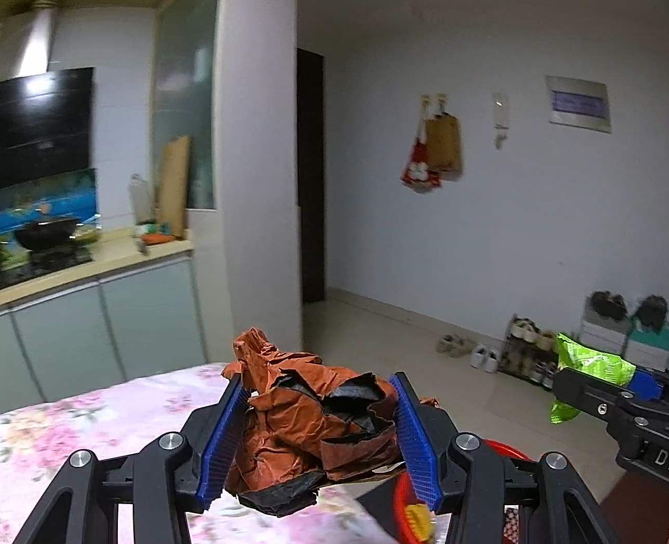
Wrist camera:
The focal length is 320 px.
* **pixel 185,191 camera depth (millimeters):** 1086
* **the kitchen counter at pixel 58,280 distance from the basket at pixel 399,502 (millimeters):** 1129
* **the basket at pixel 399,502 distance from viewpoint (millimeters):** 274
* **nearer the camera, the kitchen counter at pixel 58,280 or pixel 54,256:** kitchen counter at pixel 58,280
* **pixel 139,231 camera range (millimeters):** 1342
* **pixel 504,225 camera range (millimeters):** 1662
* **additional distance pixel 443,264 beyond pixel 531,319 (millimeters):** 357
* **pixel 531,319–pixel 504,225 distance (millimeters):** 582
